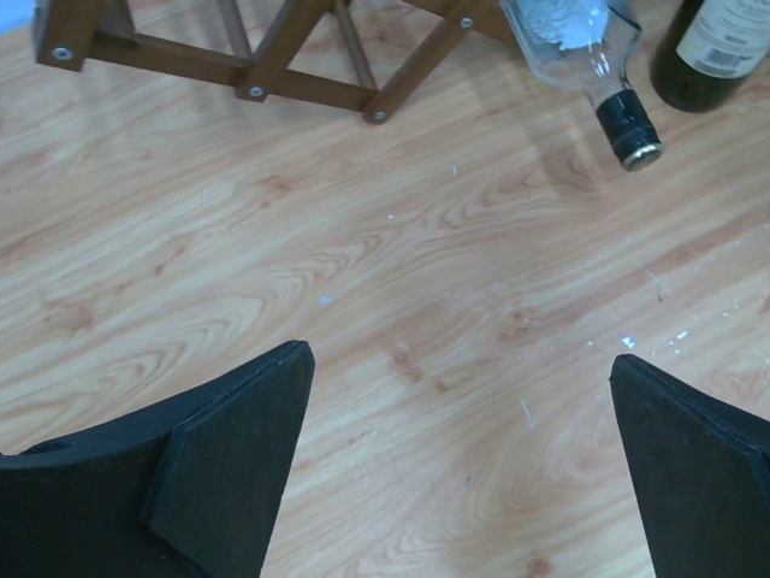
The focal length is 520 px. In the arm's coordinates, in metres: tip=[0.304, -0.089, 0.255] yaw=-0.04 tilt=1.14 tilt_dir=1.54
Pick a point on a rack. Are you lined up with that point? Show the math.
Rack: at (83, 29)
Spot straight below the gripper: (471, 406)
Gap right in the picture ≈ -0.197 m
Gap up in the picture ≈ 0.174 m
Picture right, in the arm's axes = (cos(yaw), sin(yaw)) = (cos(-0.04), sin(-0.04)) = (0.999, -0.040)
Picture up, in the arm's axes = (-sin(yaw), cos(yaw)) = (0.040, 0.999)
Move = gap right × picture right + gap up × picture up = -0.197 × (0.999, -0.040) + 0.174 × (0.040, 0.999) = (-0.190, 0.182) m
Target = tip + move = (0.304, -0.089) + (-0.190, 0.182) = (0.114, 0.093) m
Length of the move = √((-0.190)² + 0.182²) = 0.263 m
Lined up (within 0.02 m)? 0.263 ≥ 0.02, so no
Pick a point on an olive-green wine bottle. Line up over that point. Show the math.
Olive-green wine bottle: at (724, 33)
Spot straight below the gripper: (471, 406)
Gap right in the picture ≈ 0.169 m
Gap up in the picture ≈ 0.240 m
Picture right, in the arm's axes = (cos(yaw), sin(yaw)) = (cos(-0.04), sin(-0.04)) = (0.999, -0.040)
Picture up, in the arm's axes = (-sin(yaw), cos(yaw)) = (0.040, 0.999)
Move = gap right × picture right + gap up × picture up = 0.169 × (0.999, -0.040) + 0.240 × (0.040, 0.999) = (0.178, 0.233) m
Target = tip + move = (0.304, -0.089) + (0.178, 0.233) = (0.482, 0.144) m
Length of the move = √(0.178² + 0.233²) = 0.293 m
Lined up before the move (within 0.02 m)? 0.293 ≥ 0.02, so no
